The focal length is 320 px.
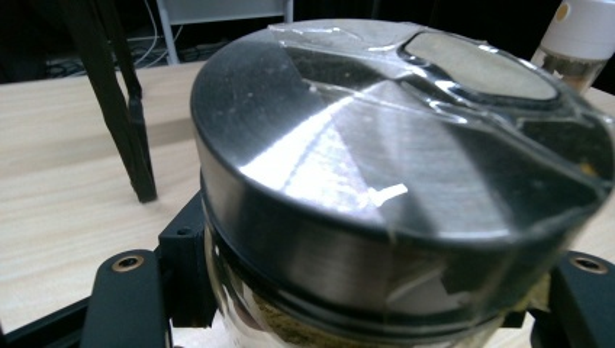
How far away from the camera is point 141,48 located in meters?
1.90

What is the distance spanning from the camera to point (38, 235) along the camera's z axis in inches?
8.57

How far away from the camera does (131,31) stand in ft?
6.20

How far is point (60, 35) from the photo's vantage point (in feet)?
5.64

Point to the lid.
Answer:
(392,166)

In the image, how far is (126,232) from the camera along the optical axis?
22.4 cm

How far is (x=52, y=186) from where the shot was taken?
0.25 metres

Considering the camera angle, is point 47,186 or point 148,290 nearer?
point 148,290

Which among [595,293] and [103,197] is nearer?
[595,293]

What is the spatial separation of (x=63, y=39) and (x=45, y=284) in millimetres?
2130

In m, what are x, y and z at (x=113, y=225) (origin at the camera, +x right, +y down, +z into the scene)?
(-0.142, 0.037, 0.229)

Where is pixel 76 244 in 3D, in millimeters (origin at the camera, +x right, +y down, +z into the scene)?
(-160, 48, 216)

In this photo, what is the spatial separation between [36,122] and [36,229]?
0.16m

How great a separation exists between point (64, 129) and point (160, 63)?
1754mm

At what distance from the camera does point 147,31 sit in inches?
75.81

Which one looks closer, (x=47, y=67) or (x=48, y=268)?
(x=48, y=268)

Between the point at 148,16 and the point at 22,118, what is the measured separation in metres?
1.90

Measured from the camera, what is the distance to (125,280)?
6.6cm
